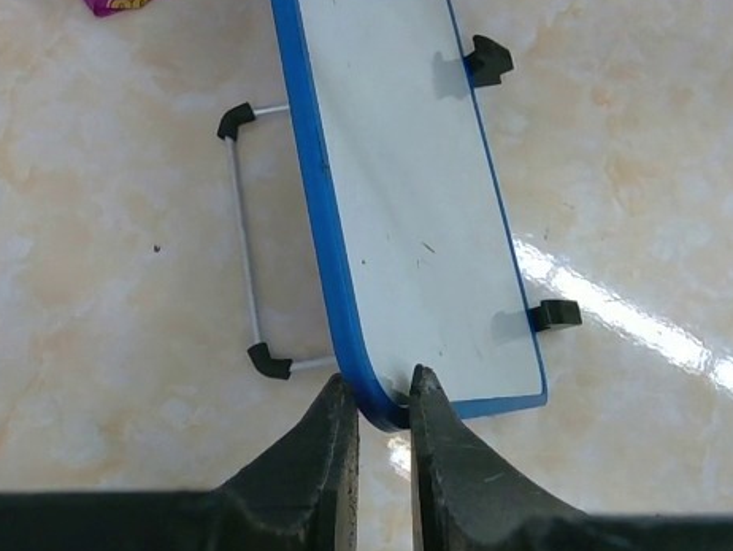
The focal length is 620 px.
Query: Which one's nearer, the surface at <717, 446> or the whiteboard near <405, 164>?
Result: When the surface at <717, 446> and the whiteboard near <405, 164> are compared by distance to the camera, the closer is the whiteboard near <405, 164>.
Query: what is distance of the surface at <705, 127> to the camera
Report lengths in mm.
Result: The camera is separated from the surface at <705, 127> by 369 millimetres.
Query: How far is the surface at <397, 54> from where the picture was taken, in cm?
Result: The range from the camera to the surface at <397, 54> is 23.3 centimetres.
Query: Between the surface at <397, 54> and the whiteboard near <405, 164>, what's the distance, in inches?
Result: A string stretched from the surface at <397, 54> to the whiteboard near <405, 164> would measure 2.2 inches.
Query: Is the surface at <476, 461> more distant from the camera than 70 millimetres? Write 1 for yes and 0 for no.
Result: 1
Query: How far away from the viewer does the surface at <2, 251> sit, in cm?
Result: Seen from the camera, the surface at <2, 251> lies at a depth of 34.6 centimetres.
